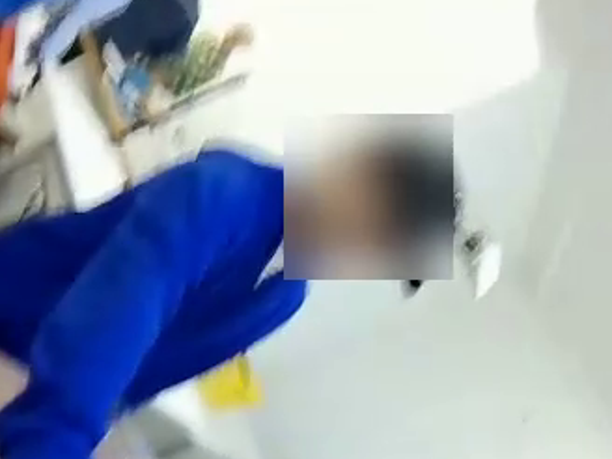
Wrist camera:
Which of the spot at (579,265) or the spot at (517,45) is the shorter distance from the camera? The spot at (517,45)
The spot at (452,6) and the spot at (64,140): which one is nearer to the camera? The spot at (64,140)
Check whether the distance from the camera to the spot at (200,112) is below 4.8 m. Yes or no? Yes
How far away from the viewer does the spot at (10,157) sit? 2.40 m
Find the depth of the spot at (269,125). 2.93 m
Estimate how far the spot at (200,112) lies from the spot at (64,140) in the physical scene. 0.97 m
